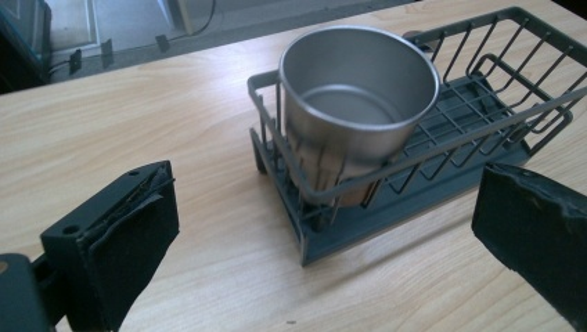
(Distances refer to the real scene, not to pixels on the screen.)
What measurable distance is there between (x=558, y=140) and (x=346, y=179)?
27.3 centimetres

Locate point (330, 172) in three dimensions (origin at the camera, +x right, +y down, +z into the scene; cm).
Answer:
(1.9, 0.3, 15.8)

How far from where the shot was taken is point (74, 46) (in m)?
1.419

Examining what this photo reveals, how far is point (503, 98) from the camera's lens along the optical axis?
330mm

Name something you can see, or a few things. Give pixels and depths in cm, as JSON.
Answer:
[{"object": "steel cup", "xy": [359, 109], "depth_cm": 18.8}]

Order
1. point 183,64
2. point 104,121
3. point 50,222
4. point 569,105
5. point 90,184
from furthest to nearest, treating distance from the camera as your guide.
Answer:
1. point 183,64
2. point 104,121
3. point 90,184
4. point 50,222
5. point 569,105

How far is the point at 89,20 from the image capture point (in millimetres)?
1542

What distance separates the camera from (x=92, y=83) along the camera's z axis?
32.8cm

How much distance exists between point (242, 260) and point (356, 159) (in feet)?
0.418

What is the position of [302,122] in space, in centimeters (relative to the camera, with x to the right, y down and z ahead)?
(0.4, -2.0, 13.9)

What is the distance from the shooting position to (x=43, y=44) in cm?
131.2

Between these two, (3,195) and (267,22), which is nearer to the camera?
(3,195)

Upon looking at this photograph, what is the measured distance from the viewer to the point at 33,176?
0.855 ft

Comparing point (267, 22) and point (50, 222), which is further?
point (267, 22)

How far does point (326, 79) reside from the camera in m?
0.189

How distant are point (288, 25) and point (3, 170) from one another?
1.500 meters

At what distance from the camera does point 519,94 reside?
13.14 inches

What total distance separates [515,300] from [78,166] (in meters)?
0.367
